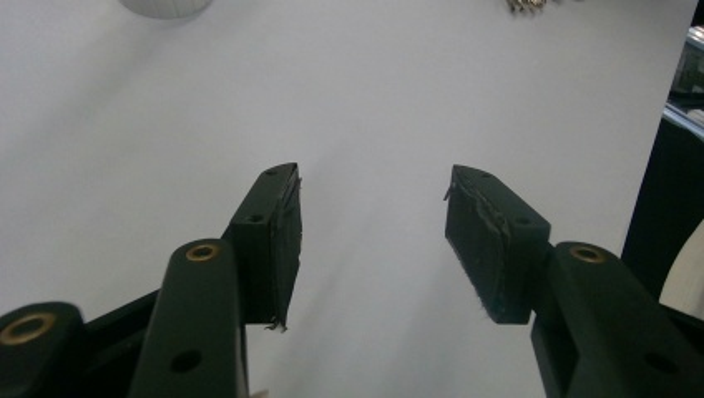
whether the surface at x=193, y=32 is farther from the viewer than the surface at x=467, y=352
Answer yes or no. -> Yes
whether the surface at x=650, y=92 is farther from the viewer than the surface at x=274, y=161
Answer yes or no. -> Yes
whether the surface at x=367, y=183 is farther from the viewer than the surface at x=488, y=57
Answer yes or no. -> No
